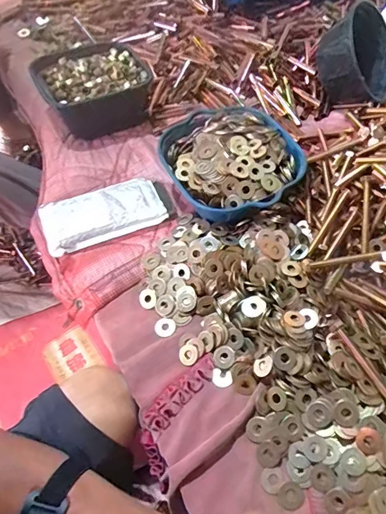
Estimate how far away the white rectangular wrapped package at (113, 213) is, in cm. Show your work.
Opposite edges: (43, 234), (165, 193)
Actual span ≈ 18.4 cm
Apparent span = √((165 - 43)² + (234 - 193)²) = 129 px
Focal length ≈ 390 px
Depth = focal length × actual span / apparent span = 390 × 18.4 / 129 = 55.6 cm
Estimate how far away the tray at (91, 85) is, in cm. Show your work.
Opposite edges: (29, 73), (152, 73)
Actual span ≈ 20.9 cm
Apparent span = 152 - 29 = 123 px
Depth = focal length × actual span / apparent span = 390 × 20.9 / 123 = 66.3 cm
